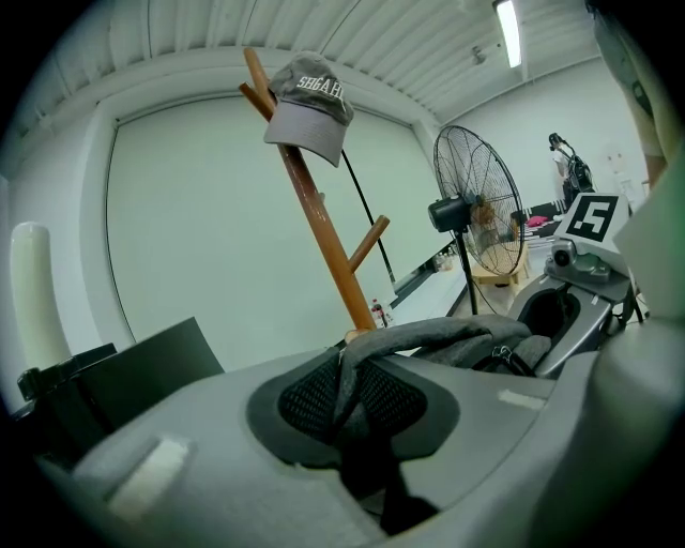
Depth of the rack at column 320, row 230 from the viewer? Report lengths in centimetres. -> From where the picture was taken, the rack at column 320, row 230 is about 22.8 centimetres away.
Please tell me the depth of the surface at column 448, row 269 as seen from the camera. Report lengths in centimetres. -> The depth of the surface at column 448, row 269 is 177.6 centimetres.
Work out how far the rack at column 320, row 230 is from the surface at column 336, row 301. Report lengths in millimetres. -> distance from the rack at column 320, row 230 to the surface at column 336, row 301 is roughly 848 millimetres
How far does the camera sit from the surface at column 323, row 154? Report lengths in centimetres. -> The distance from the camera to the surface at column 323, row 154 is 18.6 centimetres.
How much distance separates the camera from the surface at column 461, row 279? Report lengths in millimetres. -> The distance from the camera to the surface at column 461, row 279 is 1662 millimetres.
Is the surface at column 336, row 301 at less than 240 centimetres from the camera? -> Yes
